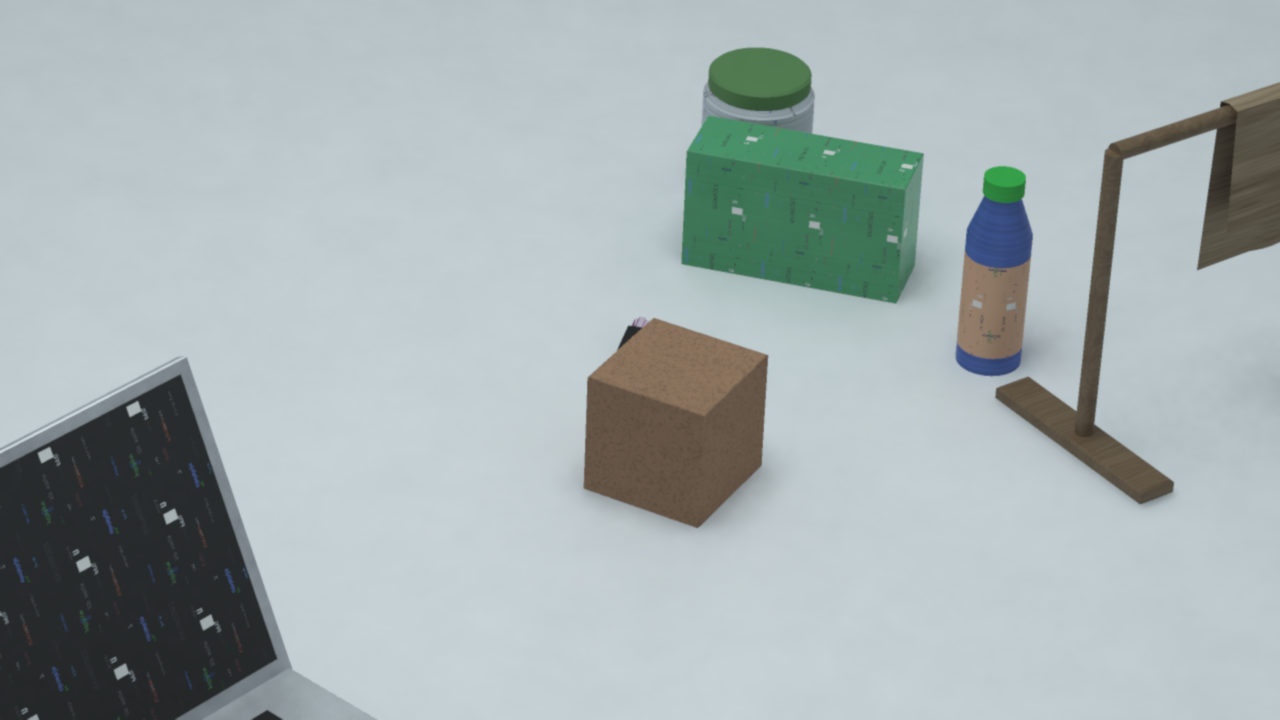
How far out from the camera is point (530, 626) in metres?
2.785

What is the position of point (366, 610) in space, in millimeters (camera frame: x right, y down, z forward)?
(-180, 165, 2794)

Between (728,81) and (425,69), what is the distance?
0.330m

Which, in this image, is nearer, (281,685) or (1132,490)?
(281,685)

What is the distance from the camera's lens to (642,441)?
2.877 meters

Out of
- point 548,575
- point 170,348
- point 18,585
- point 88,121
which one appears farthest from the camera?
point 88,121

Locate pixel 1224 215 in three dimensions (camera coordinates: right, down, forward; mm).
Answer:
(411, -102, 2982)

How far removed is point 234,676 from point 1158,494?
2.208ft

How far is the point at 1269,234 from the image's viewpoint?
3020mm

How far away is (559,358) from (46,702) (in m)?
0.607

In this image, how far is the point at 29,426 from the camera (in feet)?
9.730

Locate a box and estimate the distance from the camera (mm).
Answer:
[675, 422], 2854 mm

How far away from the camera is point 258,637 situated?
2.699 m

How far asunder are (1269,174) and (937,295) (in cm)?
30.9

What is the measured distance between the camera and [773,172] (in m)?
3.120

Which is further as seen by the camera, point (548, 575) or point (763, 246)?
point (763, 246)

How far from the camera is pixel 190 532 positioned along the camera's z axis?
266.3 centimetres

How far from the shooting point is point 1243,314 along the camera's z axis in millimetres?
3153
